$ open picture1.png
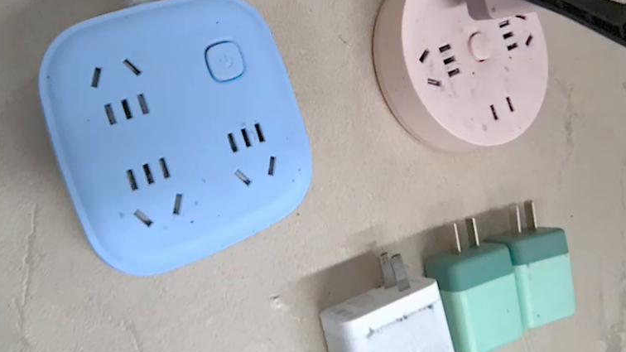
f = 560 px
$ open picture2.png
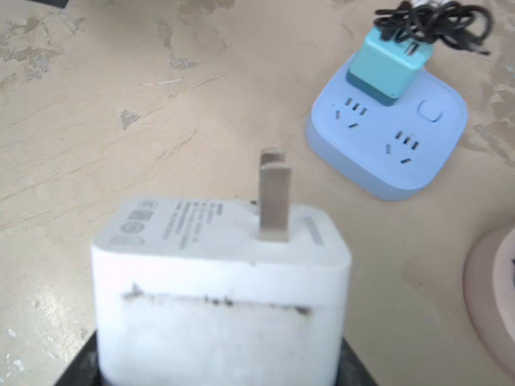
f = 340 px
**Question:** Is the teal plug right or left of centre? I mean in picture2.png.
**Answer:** right

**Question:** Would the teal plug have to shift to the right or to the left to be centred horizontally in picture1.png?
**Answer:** left

